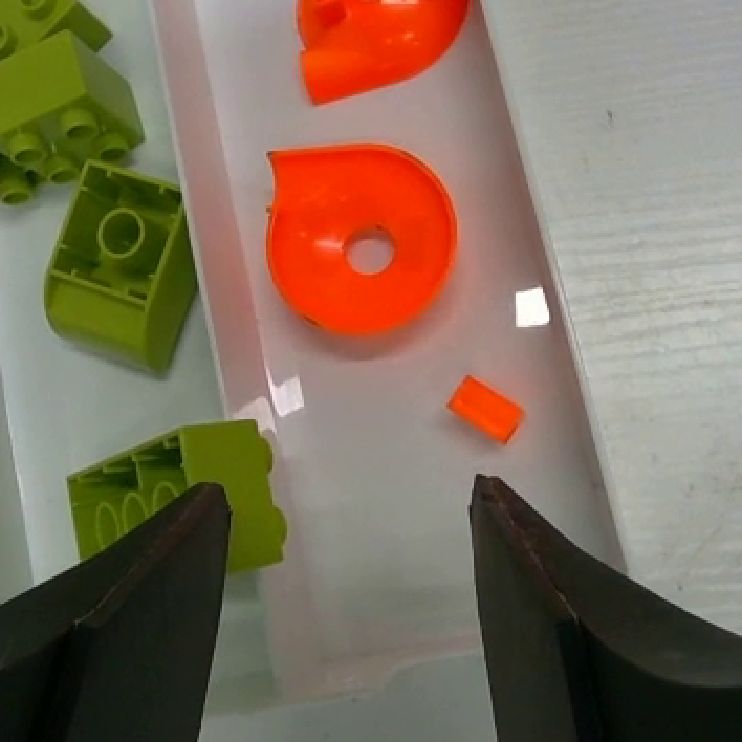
1. If this image had been mistakenly mirrored left-to-right, on which side of the orange disc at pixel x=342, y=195 would the lime green brick at pixel x=11, y=3 appear, right or left?
1. right 2. left
1
2. If the image were flipped so that up becomes down, which side of the lime green brick at pixel x=11, y=3 would the orange disc be on, left or right?
1. left 2. right
2
